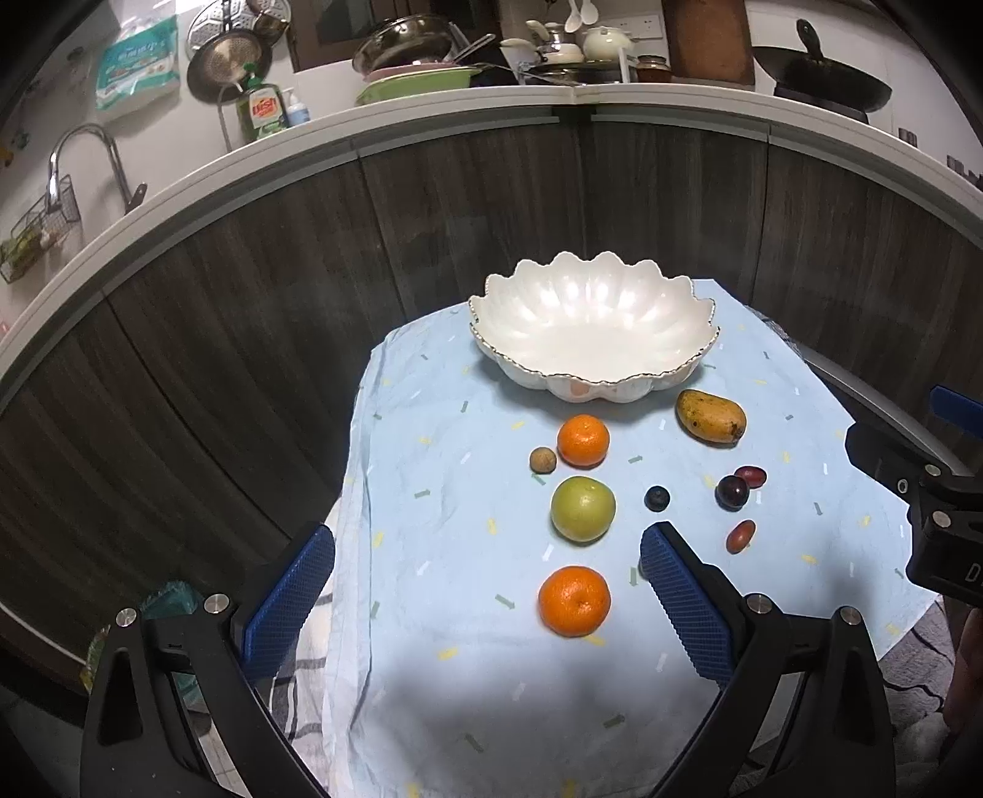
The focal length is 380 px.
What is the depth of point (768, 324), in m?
0.42
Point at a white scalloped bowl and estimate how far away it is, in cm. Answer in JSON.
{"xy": [593, 331], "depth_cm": 45.2}
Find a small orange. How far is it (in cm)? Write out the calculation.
Pixel: (582, 439)
Opposite edges: (557, 436), (609, 446)
Apparent span = √((609 - 557)² + (446 - 436)²) = 53 px
Real span ≈ 4.5 cm
Distance from the camera = focal length · real span / apparent span = 380 · 4.5 / 53 = 32.3 cm
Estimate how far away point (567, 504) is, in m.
0.25
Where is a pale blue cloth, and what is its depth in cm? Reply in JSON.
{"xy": [467, 676], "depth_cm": 20.6}
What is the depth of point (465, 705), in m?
0.19
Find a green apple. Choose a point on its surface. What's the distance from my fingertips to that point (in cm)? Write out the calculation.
Where the fingertips would meet: pixel (486, 515), depth ≈ 13.1 cm
Green apple: pixel (582, 508), depth ≈ 24.7 cm
Ahead = object depth - fingertip depth = 24.7 - 13.1 = 11.6 cm
Right of the fingertips ≈ 6.5 cm
Down from the fingertips ≈ 2.8 cm
Total distance = √(ahead² + right² + down²) = √(11.6² + 6.5² + 2.8²) = 13.6 cm
